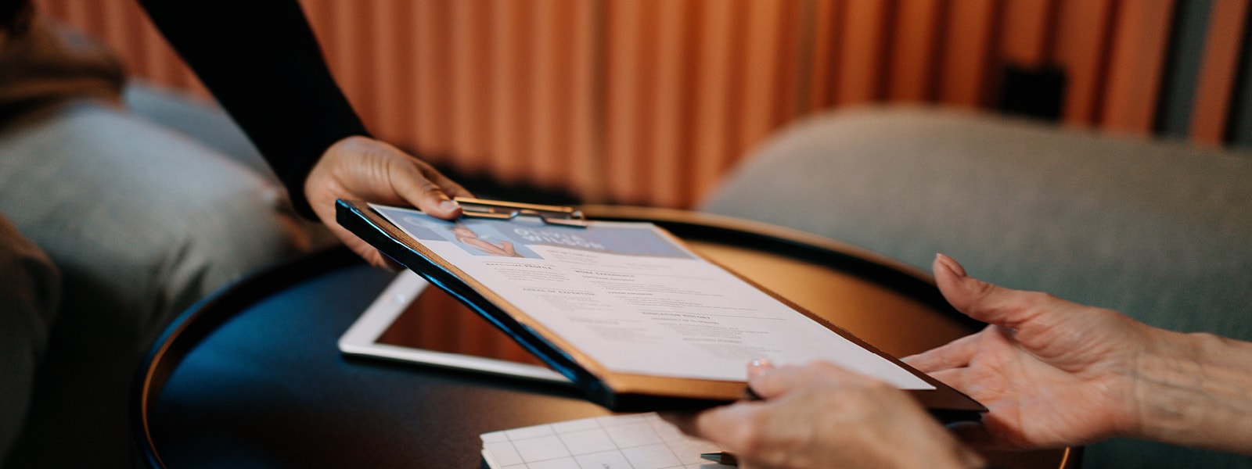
Quick one: depth of the clipboard at x=577, y=359, in cm? Answer in a sentence.
The depth is 50.0 centimeters.

Can you estimate how long the metal clip on clipboard at x=521, y=210 is, in cm? Answer in a sentence.
My estimate is 9.8 centimeters.

